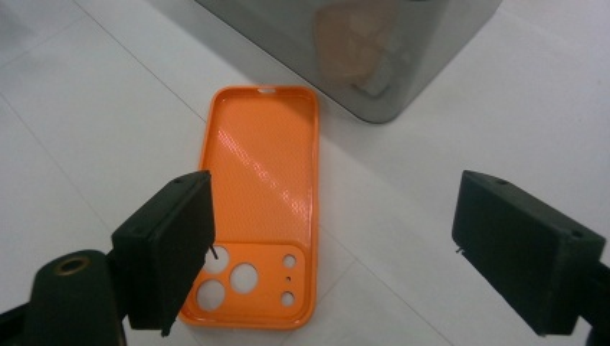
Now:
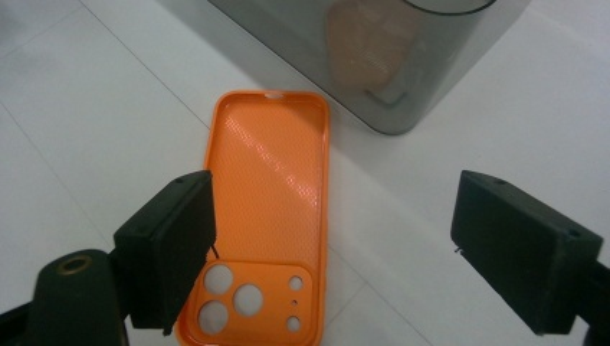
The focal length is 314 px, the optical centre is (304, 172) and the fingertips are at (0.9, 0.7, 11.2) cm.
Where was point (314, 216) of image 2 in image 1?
[306, 198]
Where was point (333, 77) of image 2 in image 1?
[321, 72]
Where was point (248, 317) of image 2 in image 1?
[244, 294]
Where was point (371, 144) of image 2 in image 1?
[358, 133]
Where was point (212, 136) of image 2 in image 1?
[208, 129]
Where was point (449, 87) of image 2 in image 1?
[429, 79]
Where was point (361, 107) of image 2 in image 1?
[348, 99]
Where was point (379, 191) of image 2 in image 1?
[366, 175]
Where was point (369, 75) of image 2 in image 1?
[354, 70]
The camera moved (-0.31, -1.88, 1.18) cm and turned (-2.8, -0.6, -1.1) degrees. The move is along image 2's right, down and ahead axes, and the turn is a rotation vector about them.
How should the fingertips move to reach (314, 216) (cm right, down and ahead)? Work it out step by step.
In image 1: (306, 198)
Lens distortion: small
Without the rotation = (306, 198) rotated by (2.8, 0.6, 1.1) degrees = (309, 183)
Disparity in y = 183 − 216 = -33 px
Pixels from centre = 183 − 172 = 11 px
Depth = (focal length × move down − pixels from centre × move ahead) ÷ disparity = (314 × (-1.88) − 11 × 1.18) ÷ (-33) = (-590.32 − 12.98) ÷ (-33) = -603.3 ÷ (-33) = 18.3 cm
Right of the camera = (x − centre x) × depth ÷ focal length = (314 − 304) × 18.3 ÷ 314 = 0.6 cm
Down from the camera = (y − centre y) × depth ÷ focal length = (216 − 172) × 18.3 ÷ 314 = 2.6 cm
Offset = (right, down, depth) − fingertips = (0.6, 2.6, 18.3) − (0.9, 0.7, 11.2) = (-0.3, 1.9, 7.1) cm
Is that point where the fingertips would close? no
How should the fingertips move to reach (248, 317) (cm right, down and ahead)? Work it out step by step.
In image 1: (244, 294)
Lens distortion: small
Without the rotation = (244, 294) rotated by (2.8, 0.6, 1.1) degrees = (246, 275)
Disparity in y = 275 − 317 = -42 px
Pixels from centre = 275 − 172 = 103 px
Depth = (focal length × move down − pixels from centre × move ahead) ÷ disparity = (314 × (-1.88) − 103 × 1.18) ÷ (-42) = (-590.32 − 121.54) ÷ (-42) = -711.86 ÷ (-42) = 16.9 cm
Right of the camera = (x − centre x) × depth ÷ focal length = (248 − 304) × 16.9 ÷ 314 = -3.0 cm
Down from the camera = (y − centre y) × depth ÷ focal length = (317 − 172) × 16.9 ÷ 314 = 7.8 cm
Offset = (right, down, depth) − fingertips = (-3.0, 7.8, 16.9) − (0.9, 0.7, 11.2) = (-3.9, 7.1, 5.7) cm
Is that point where the fingertips would close? no
